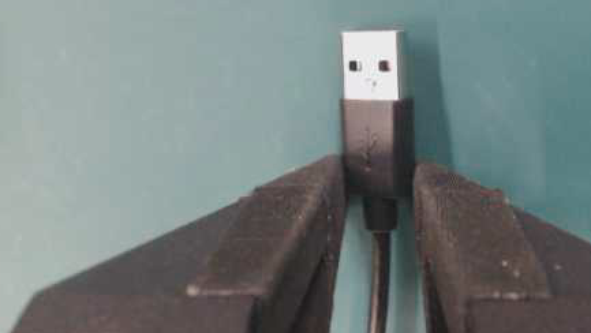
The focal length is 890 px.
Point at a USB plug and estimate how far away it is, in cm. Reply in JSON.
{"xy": [374, 96], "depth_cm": 17.7}
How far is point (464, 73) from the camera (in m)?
0.177
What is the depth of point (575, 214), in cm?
17.8
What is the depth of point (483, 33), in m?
0.176
